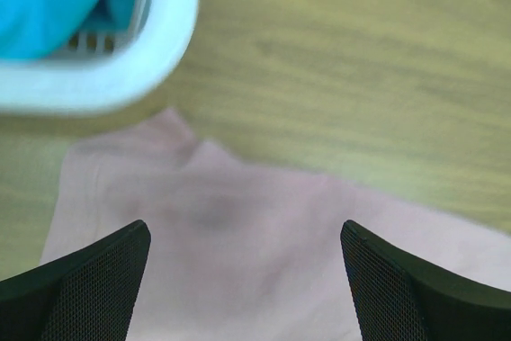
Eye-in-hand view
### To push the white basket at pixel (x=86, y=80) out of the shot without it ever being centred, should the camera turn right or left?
right

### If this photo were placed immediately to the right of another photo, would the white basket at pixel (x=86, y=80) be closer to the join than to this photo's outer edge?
yes

